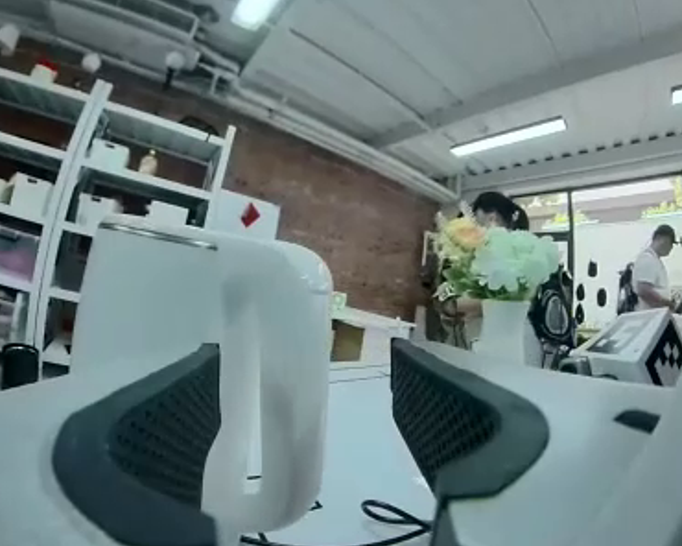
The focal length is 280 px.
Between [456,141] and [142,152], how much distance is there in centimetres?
353.7

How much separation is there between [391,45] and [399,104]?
0.745 meters

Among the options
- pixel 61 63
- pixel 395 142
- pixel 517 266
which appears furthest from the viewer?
pixel 395 142

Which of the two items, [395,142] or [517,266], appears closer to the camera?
[517,266]

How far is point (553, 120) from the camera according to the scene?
76.62 inches

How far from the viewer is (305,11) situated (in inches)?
57.50

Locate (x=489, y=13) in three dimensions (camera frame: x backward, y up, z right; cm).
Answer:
(-130.3, 167.8, 110.9)

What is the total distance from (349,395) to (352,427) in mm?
149

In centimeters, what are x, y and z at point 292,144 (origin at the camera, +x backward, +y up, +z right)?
(-276.5, 138.3, -51.5)

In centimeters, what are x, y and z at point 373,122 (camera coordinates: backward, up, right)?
(-304.2, 178.5, 43.2)

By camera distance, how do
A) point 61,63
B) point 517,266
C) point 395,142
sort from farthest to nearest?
point 395,142 > point 61,63 > point 517,266

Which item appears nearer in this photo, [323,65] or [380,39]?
[380,39]

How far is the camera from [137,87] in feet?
5.514

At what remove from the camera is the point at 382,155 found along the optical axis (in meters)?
3.127

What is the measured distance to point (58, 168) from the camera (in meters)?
1.304

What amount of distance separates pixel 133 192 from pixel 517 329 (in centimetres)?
246.5

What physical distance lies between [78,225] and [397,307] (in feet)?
12.743

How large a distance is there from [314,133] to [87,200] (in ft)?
7.311

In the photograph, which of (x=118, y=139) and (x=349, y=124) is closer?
(x=118, y=139)

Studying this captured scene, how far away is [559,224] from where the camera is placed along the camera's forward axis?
3489 millimetres

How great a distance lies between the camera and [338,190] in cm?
326.5

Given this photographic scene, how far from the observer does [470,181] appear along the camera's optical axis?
13.682 feet

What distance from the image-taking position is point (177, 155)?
2.009 metres
